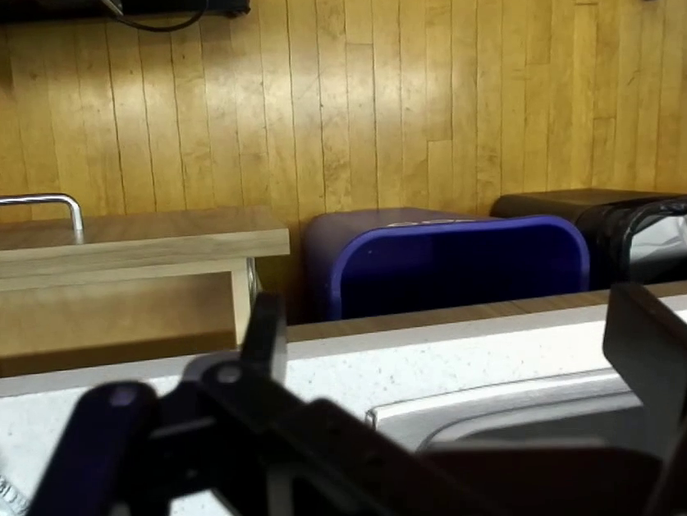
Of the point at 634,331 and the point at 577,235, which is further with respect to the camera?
the point at 577,235

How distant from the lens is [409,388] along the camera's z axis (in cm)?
45.7

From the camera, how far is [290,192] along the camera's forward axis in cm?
124.4

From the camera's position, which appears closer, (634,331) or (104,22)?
(634,331)

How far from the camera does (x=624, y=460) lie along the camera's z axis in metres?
0.095

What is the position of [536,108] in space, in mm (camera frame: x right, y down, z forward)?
(432, -337, 1356)

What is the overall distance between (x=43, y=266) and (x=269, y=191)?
756 mm

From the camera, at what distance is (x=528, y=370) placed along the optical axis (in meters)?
0.482

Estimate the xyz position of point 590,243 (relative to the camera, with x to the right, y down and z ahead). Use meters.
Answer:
(0.443, -0.026, 1.090)

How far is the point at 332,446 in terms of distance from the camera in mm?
89

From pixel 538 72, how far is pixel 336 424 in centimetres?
138.8

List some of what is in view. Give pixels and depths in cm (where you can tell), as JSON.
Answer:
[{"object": "sink", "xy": [414, 420], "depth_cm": 46.3}, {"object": "pulled-out drawer", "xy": [165, 242], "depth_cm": 49.4}, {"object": "blue bin", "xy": [341, 238]}]

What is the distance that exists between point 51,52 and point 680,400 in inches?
47.40

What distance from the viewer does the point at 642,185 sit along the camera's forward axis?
1500mm

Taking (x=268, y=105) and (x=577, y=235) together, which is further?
(x=268, y=105)

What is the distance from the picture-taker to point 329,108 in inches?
48.28

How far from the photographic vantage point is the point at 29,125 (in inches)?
43.45

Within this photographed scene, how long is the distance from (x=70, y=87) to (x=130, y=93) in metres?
0.108
